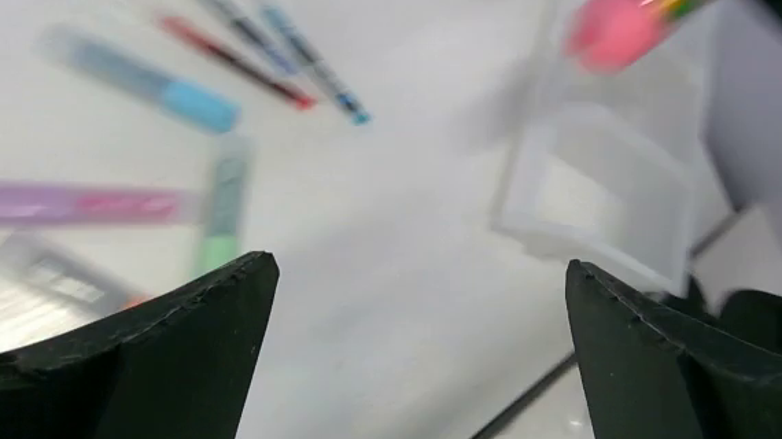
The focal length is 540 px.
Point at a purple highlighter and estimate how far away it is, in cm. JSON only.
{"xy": [29, 203], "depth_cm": 30.9}
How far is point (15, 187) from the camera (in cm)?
30.4
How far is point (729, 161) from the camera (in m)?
0.73
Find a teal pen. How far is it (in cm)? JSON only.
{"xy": [217, 250], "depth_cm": 35.6}
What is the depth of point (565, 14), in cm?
57.1
